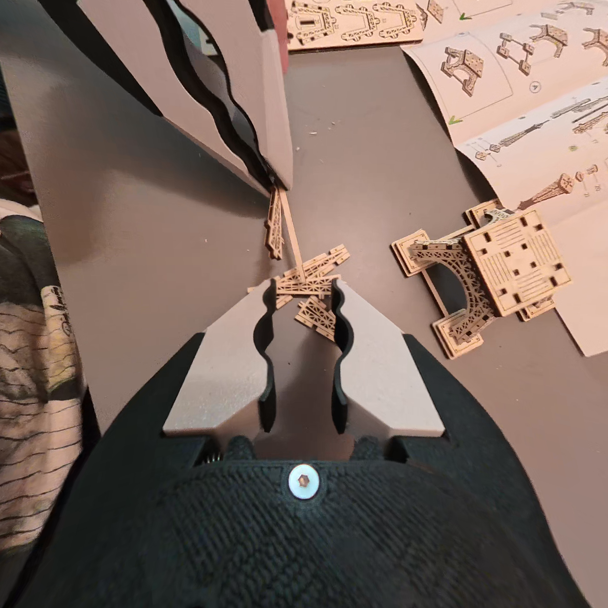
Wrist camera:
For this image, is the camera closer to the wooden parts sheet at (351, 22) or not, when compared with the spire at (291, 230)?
No
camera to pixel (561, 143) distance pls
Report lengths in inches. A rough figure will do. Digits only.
6
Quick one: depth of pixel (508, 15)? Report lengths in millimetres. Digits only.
205
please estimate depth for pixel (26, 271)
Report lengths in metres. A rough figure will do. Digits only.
0.19
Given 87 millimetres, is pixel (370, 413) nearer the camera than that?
Yes
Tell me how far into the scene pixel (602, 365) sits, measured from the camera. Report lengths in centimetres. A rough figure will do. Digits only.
17
